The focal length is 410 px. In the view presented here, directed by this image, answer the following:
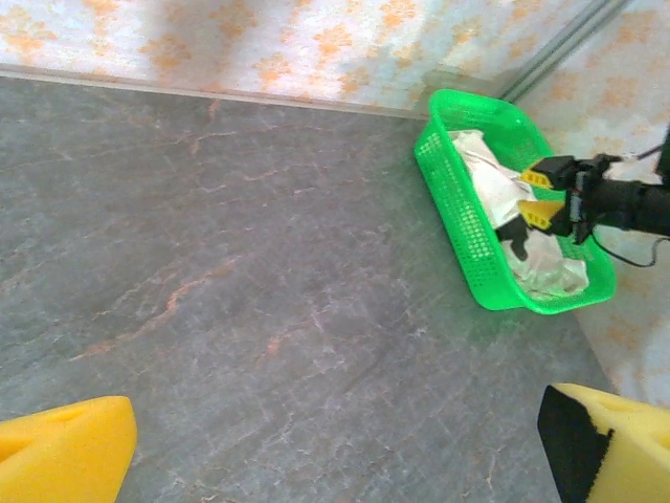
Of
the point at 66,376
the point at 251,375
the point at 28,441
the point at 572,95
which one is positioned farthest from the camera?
the point at 572,95

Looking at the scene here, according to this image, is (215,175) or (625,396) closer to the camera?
(215,175)

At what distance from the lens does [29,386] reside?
0.330 metres

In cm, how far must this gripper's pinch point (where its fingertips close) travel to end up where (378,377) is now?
40.5

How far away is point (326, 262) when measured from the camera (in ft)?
1.698

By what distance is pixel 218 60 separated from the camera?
1.756 ft

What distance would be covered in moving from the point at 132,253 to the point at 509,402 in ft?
1.670

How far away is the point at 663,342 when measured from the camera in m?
0.643

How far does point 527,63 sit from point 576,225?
0.396 m

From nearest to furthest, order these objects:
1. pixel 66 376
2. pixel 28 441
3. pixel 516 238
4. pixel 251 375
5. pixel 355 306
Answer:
pixel 28 441 < pixel 66 376 < pixel 251 375 < pixel 355 306 < pixel 516 238

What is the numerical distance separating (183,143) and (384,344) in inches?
13.68

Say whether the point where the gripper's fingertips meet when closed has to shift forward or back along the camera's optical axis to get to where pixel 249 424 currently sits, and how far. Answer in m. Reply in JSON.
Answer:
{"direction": "forward", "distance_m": 0.298}

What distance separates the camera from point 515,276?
0.662 metres

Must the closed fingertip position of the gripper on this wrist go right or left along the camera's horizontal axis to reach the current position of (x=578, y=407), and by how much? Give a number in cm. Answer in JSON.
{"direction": "right", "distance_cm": 4.7}

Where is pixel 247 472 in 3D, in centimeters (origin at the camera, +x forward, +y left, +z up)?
(37.4, 7.5, -20.1)

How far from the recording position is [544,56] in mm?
731

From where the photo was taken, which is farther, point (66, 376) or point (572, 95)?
point (572, 95)

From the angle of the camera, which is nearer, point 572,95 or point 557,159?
point 557,159

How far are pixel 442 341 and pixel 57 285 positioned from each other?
445 mm

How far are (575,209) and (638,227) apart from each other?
0.224 ft

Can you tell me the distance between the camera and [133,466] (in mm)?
338

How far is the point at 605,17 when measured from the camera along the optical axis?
658 millimetres

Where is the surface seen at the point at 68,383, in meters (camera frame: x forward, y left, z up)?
(0.342, 0.219, -0.110)

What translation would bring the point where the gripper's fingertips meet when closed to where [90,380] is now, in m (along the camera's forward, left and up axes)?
(0.256, 0.206, -0.075)

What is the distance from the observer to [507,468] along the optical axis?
0.508 meters

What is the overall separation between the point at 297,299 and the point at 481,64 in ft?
1.787

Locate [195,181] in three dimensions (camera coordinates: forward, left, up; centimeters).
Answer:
(48.3, 15.8, 8.3)
